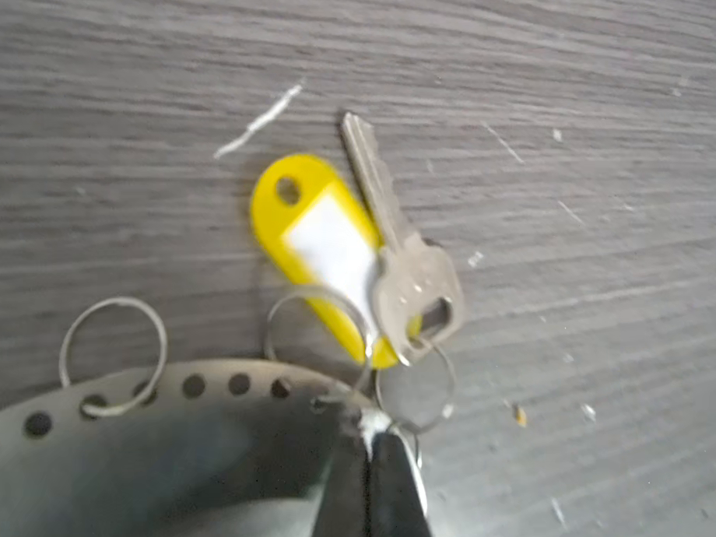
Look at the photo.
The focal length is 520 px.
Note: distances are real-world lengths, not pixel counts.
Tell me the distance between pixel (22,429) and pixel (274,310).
roughly 4.5cm
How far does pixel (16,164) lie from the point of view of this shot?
roughly 9.0cm
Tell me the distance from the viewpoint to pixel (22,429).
roughly 9.1cm
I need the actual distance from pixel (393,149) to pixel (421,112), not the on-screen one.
roughly 1.2cm
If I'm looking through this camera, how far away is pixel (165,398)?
roughly 10.0cm
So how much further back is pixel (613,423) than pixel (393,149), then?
roughly 3.4cm
